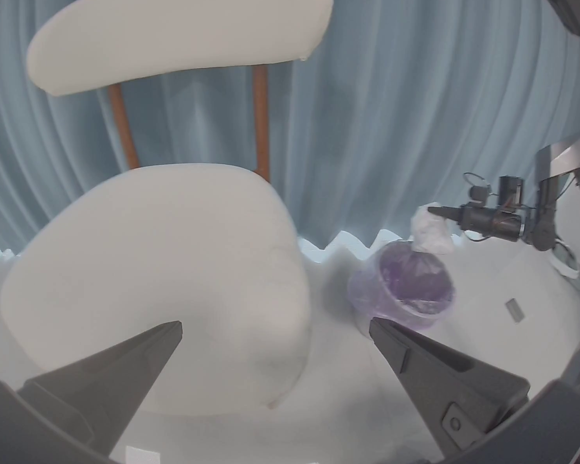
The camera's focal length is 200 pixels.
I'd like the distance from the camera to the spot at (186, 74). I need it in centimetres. About 31.4 cm.
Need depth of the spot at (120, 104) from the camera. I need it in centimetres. 27.7 cm.
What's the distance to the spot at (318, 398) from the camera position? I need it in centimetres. Maybe 47.3 cm.
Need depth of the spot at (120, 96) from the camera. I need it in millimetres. It's about 268 mm away.
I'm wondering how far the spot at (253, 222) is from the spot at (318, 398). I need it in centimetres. Best guess: 53.6 cm.
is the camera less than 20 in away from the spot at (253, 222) Yes
